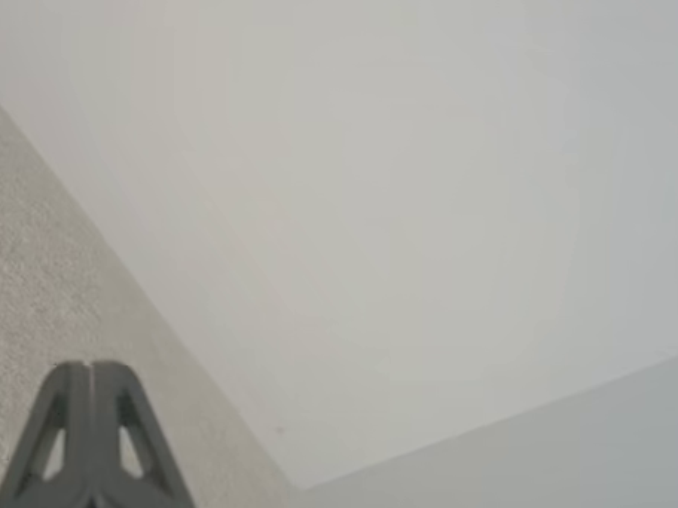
[request] how far is the point at (585,73) from the point at (365,333) in real life
Measure in millimetres. Number only.
[reply] 291
[request] From the camera, how far is the point at (365,333) in millimetres? Number only.
[reply] 758
[request] Distance of the point at (241,88) from the lens in millimetres? Number only.
[reply] 607
[request] Identify the one closer to the camera: the point at (479,6) or the point at (534,195).
[reply] point at (479,6)
[request] If I'm looking through this camera, how far away is the point at (414,23) in millimetres? Number only.
[reply] 613
[request] For this image, is the point at (585,73) less than 290mm away from the camera? Yes or no?
[reply] No
[request] camera to the point at (18,171) distance pls
Measure in millimetres. Number only.
[reply] 352
